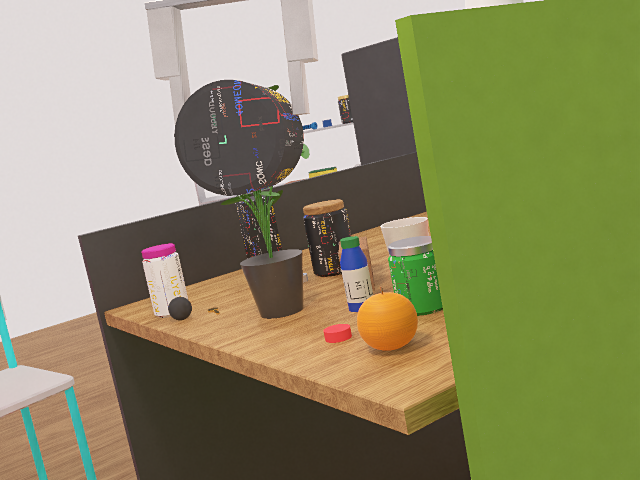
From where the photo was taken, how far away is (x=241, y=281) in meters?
1.608

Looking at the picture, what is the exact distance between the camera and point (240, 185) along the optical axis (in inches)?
22.42

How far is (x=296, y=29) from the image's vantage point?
0.584 metres

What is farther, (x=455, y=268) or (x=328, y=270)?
(x=328, y=270)

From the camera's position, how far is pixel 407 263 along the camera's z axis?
3.593ft

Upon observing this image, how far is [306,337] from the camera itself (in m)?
1.113

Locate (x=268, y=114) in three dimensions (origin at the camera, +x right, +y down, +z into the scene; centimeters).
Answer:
(-3.8, -9.3, 55.8)

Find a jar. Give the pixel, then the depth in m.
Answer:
[415, 273], 1.095 m

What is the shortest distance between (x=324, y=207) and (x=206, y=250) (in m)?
0.362

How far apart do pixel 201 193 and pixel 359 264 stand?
2172 mm

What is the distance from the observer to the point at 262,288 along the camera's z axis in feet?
4.065

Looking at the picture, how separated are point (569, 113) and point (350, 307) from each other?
21.67 inches

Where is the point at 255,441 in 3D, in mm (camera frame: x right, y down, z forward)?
(-153, 478, 1783)

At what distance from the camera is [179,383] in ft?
5.471

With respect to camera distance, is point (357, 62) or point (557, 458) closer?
point (557, 458)

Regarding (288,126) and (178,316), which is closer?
(288,126)

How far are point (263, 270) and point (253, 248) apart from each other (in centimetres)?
27.3

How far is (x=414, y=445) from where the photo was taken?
2073mm
